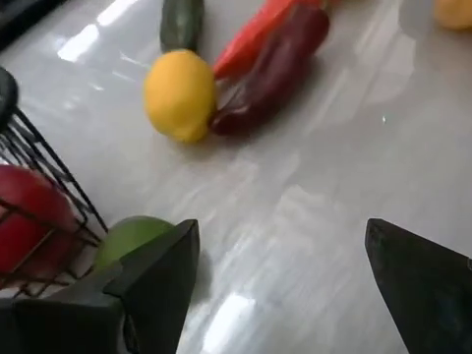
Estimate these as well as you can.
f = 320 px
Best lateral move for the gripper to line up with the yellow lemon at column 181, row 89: left.
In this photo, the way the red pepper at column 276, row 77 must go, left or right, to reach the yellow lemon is left.
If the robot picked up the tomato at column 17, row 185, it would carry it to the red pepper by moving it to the right in the frame.
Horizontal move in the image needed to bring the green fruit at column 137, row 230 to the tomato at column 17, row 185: left.
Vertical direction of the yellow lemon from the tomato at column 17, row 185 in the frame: up
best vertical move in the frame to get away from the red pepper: down
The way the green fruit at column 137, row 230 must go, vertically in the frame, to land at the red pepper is up.
